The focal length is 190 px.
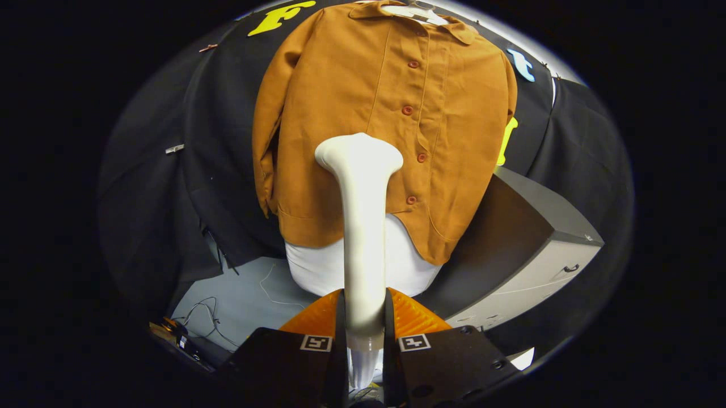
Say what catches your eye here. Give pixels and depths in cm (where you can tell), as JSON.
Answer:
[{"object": "garment steamer", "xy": [361, 226], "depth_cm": 12.7}, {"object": "grey cabinet", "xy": [544, 243]}, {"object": "white form", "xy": [408, 266], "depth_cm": 34.2}, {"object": "shirt", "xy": [363, 96], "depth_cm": 21.3}, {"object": "white hanger", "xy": [420, 11]}]

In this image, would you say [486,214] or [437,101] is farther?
[486,214]

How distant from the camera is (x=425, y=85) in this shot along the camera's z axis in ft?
0.65

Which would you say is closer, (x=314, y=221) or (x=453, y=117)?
(x=453, y=117)

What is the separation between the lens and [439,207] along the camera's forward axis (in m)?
0.29

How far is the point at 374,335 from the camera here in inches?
4.02

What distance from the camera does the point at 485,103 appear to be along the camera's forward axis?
0.20 m

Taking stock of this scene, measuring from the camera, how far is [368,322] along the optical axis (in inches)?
4.14

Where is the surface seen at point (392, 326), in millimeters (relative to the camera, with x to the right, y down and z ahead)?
(14, 73, 84)

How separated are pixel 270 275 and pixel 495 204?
1354mm

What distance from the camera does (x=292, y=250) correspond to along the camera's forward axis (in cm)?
33.1

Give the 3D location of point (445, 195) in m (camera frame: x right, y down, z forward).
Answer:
(0.126, -0.031, 0.281)

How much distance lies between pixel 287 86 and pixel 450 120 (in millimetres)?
255

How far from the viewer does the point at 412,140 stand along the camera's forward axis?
24.5 cm

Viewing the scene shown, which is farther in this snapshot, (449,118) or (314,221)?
(314,221)

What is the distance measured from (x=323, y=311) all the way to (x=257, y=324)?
49.13 inches

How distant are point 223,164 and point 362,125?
0.76 meters

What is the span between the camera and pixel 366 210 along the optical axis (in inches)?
5.13
